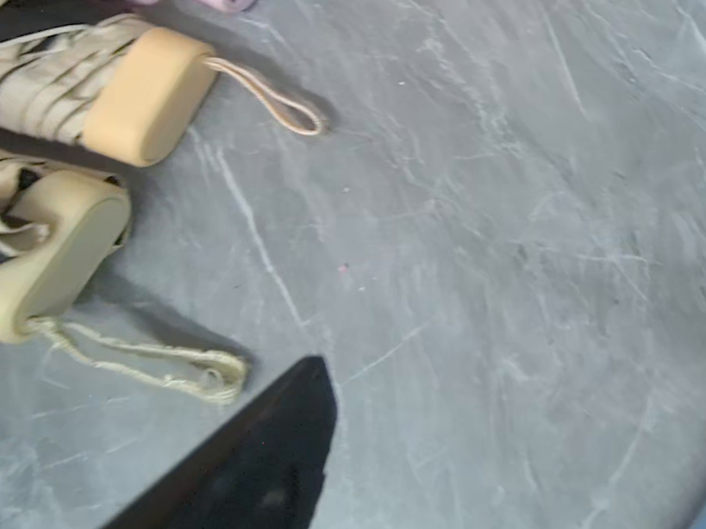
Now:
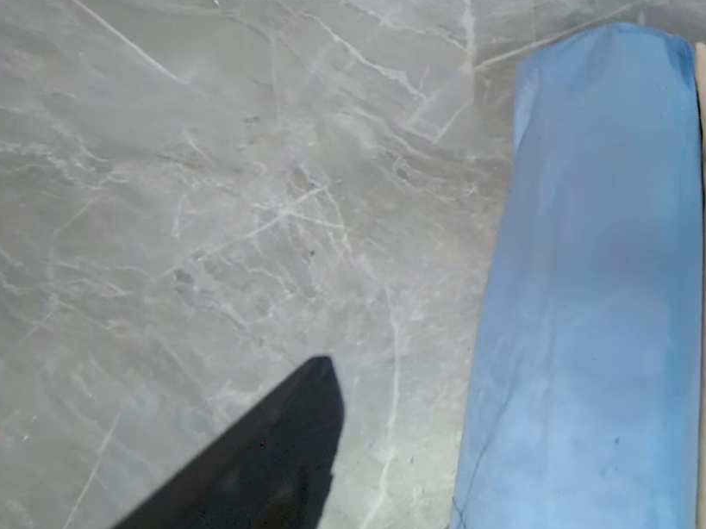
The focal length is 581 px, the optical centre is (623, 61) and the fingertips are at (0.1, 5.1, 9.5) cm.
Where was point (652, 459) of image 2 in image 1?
out of view
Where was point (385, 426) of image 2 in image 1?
[608, 478]
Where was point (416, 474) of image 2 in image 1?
out of view
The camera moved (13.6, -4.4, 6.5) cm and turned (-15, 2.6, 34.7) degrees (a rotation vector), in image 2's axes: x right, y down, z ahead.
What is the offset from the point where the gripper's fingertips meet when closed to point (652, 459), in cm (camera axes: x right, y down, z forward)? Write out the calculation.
Match in image 1: out of view, so can't triangulate
Depth: about 15.2 cm
Right of the camera: about 0.7 cm
Down from the camera: about 9.7 cm
Offset = (right, down, depth) - fingertips = (0.7, 9.7, 15.2) - (0.1, 5.1, 9.5) = (0.6, 4.6, 5.7) cm
Between the fingers? no
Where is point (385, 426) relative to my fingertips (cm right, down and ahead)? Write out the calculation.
Match in image 1: (608, 478)
Lens distortion: small
Without the rotation = (608, 478) rotated by (15, -2.6, -34.7) degrees = (754, 239)
Disparity in x = 754 - 385 = 369 px
Pixels from centre = 754 - 623 = 131 px
Depth = (focal length * move right - pixels from centre * move ahead) / disparity = (581 * 13.6 - 131 * 6.5) / 369 = (7901.6 - 851.5) / 369 = 7050.1 / 369 = 19.1 cm
Right of the camera: about -7.8 cm
Down from the camera: about 11.2 cm
Offset = (right, down, depth) - fingertips = (-7.8, 11.2, 19.1) - (0.1, 5.1, 9.5) = (-7.9, 6.1, 9.6) cm
Between the fingers? no
